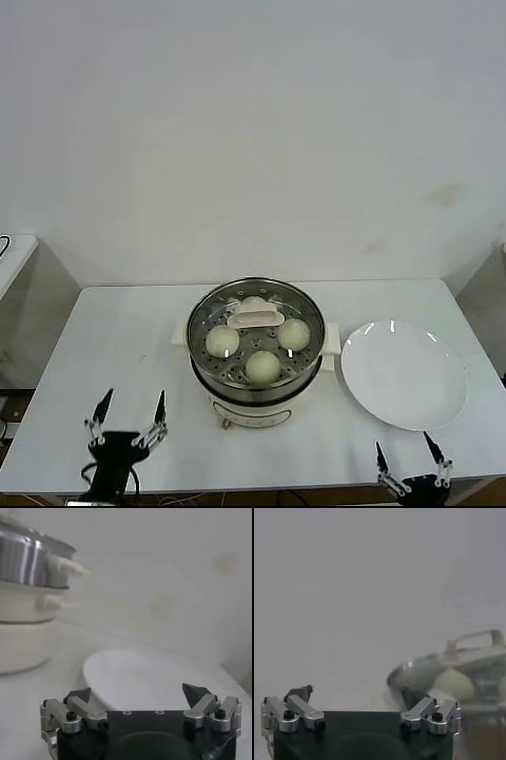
> Has point (319, 693) got more than 40 cm of space between it and the camera? (yes/no)
Yes
> Which is closest to the camera between the covered steamer seen at (484, 679) and point (474, 621)?
The covered steamer seen at (484, 679)
> I want to know how far point (312, 560) is from the camera.
About 66 cm
> Camera-to-point (368, 647) range?
About 71 cm
> What distance is point (360, 545) from the camera at?
About 69 cm
> Report the point-to-point distance between point (312, 560) and the covered steamer seen at (484, 679).
About 55 cm
> Please tell me the depth of point (467, 537) as seen from the camera.
About 74 cm
